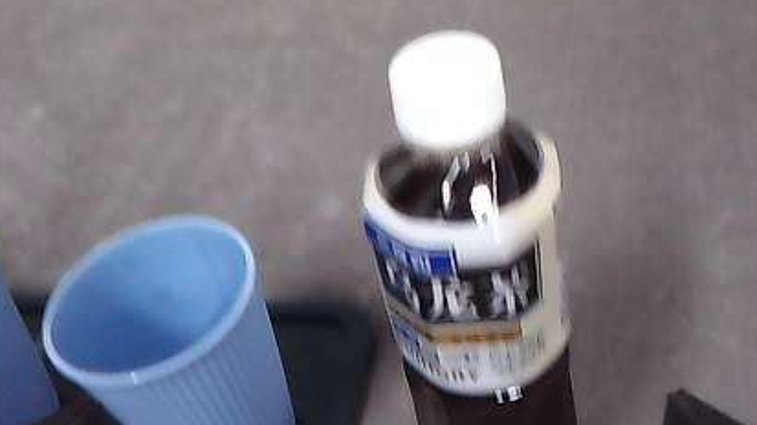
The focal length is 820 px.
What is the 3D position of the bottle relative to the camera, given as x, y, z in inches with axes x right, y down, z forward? (0.8, -0.2, 8.7)
